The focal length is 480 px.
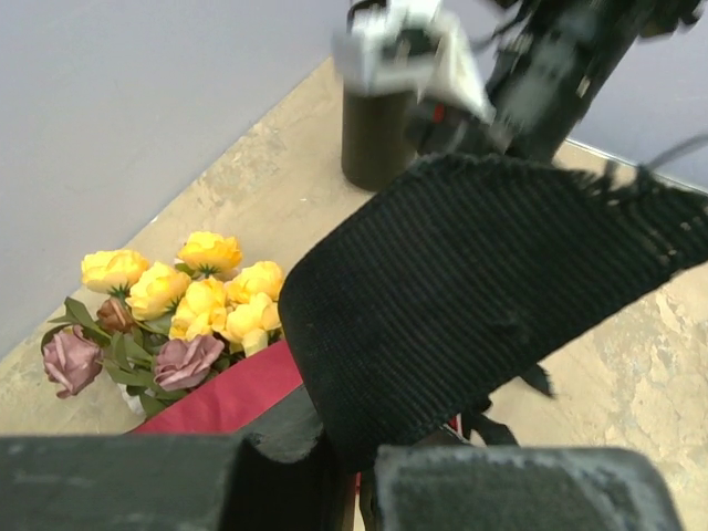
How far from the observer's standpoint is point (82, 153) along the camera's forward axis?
49.9 centimetres

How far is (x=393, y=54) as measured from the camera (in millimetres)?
214

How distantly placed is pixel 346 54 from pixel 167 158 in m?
0.431

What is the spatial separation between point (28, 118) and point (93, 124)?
0.063 meters

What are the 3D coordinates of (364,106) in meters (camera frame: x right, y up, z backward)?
(0.012, 0.176, -0.529)

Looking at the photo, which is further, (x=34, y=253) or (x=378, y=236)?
(x=34, y=253)

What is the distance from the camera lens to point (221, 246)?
46.3 centimetres

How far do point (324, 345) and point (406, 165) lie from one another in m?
0.562

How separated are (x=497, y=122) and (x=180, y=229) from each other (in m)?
0.463

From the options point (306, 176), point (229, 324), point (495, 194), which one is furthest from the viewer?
point (306, 176)

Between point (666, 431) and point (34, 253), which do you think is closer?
point (666, 431)

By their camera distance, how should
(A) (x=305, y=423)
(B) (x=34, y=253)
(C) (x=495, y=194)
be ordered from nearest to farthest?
(C) (x=495, y=194) → (A) (x=305, y=423) → (B) (x=34, y=253)

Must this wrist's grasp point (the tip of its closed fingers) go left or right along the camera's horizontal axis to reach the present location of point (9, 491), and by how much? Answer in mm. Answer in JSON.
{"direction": "left", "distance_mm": 26}

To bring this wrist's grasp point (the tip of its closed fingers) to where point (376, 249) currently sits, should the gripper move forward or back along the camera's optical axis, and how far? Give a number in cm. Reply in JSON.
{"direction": "back", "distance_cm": 9.0}

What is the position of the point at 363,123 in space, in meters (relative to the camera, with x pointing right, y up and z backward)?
(0.012, 0.162, -0.546)

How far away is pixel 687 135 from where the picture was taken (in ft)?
2.096

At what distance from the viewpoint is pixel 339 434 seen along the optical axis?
2.65 inches

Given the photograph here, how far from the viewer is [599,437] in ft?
1.481

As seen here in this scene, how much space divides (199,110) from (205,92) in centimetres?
2.3

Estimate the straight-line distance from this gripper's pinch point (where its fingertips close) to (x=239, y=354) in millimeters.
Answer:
283

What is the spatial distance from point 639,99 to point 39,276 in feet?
2.545

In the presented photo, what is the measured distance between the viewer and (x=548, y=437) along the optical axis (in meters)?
0.454

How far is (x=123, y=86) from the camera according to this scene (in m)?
0.508

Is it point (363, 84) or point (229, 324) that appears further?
point (229, 324)

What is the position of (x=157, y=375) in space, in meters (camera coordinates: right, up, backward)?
(-0.148, -0.083, -0.372)

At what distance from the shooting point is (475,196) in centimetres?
5.4

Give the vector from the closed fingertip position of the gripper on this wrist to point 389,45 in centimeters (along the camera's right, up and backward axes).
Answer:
(1.3, 12.3, -6.3)
